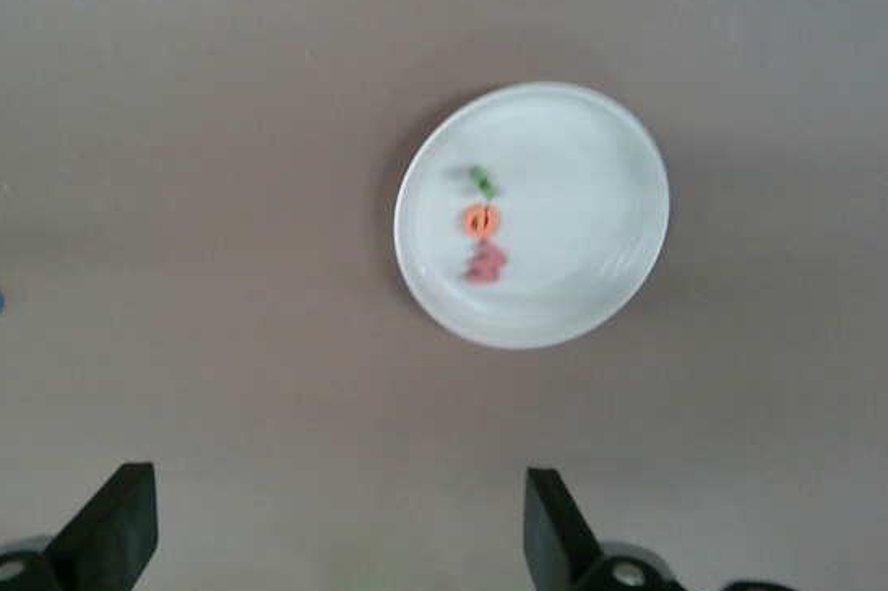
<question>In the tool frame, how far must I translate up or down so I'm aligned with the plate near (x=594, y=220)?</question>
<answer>It's 4.8 cm up in the gripper's frame.</answer>
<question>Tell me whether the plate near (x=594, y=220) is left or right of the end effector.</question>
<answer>Right, I think.</answer>
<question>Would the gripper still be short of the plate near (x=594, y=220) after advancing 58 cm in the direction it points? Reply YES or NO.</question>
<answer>NO</answer>
